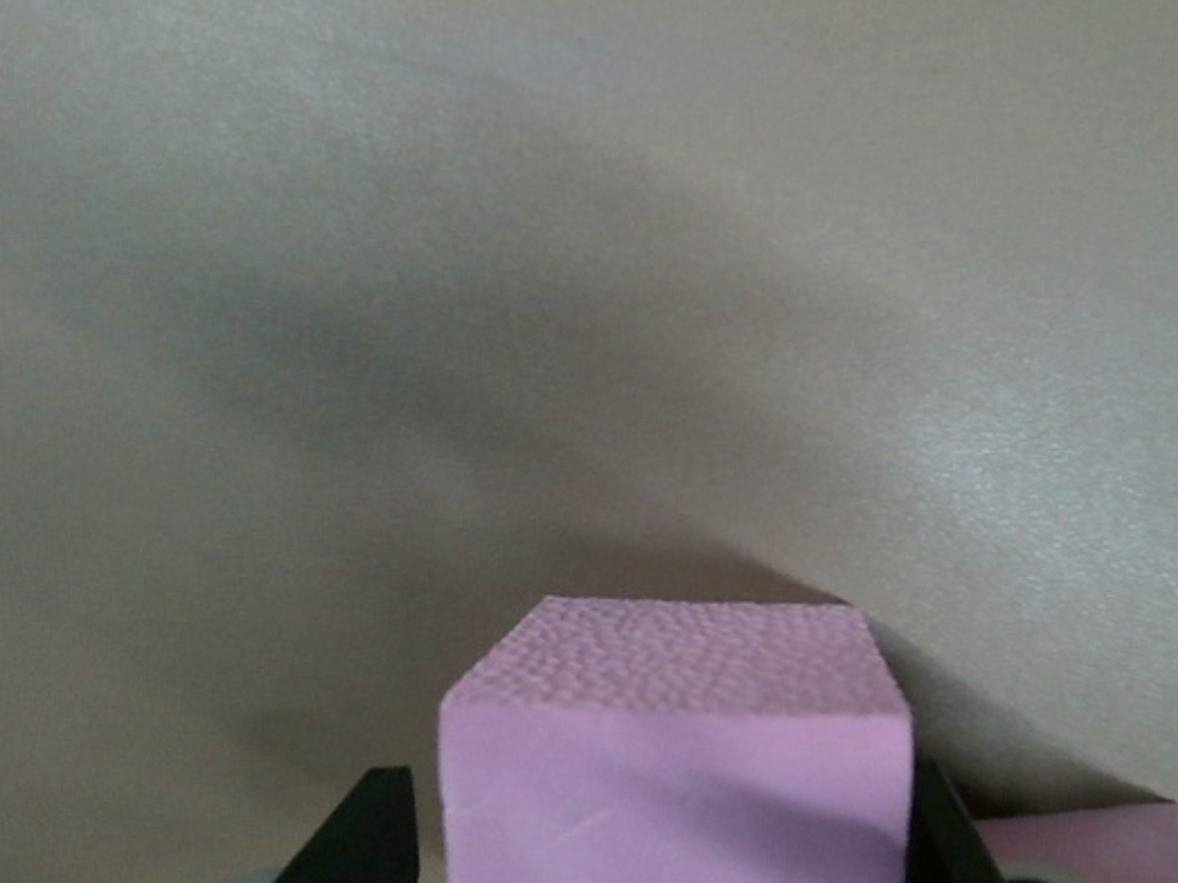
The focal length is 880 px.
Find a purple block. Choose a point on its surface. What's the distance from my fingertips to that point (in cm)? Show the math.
Where the fingertips would meet: at (655, 780), depth ≈ 16.4 cm
Purple block: at (679, 776), depth ≈ 10.0 cm
Ahead = object depth - fingertip depth = 10.0 - 16.4 = -6.4 cm
Right of the fingertips ≈ 0.7 cm
Down from the fingertips ≈ -2.4 cm
Total distance = √(ahead² + right² + down²) = √((-6.4)² + 0.7² + (-2.4)²) = 6.9 cm
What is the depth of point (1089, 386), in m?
0.154
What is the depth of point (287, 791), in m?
0.168
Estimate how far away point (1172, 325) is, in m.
0.153
